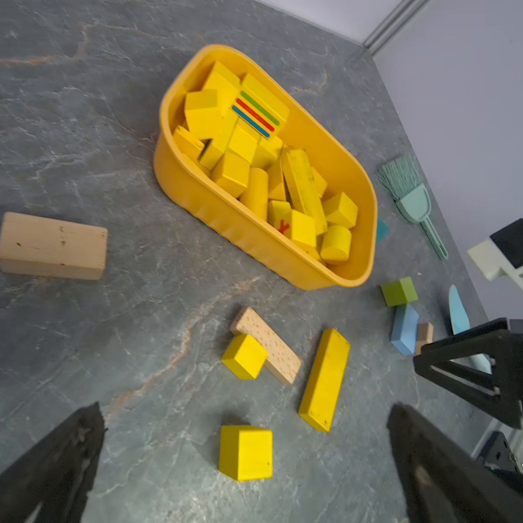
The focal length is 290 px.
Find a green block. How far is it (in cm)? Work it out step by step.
Pixel: (397, 291)
Edges: (384, 297), (414, 288)
Span in pixels = √((414 - 384)² + (297 - 288)²) = 31 px
Actual span ≈ 4.0 cm
Distance from the camera = focal length × actual span / span in pixels = 290 × 4.0 / 31 = 37.4 cm
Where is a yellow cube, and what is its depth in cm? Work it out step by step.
Pixel: (246, 460)
Edges: (219, 453), (272, 453)
Span in pixels = 272 - 219 = 53 px
Actual span ≈ 4.0 cm
Distance from the camera = focal length × actual span / span in pixels = 290 × 4.0 / 53 = 21.9 cm
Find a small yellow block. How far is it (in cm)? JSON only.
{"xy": [319, 402], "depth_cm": 28.0}
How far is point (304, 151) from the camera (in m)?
0.325
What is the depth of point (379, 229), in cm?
38.8
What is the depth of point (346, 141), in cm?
48.5
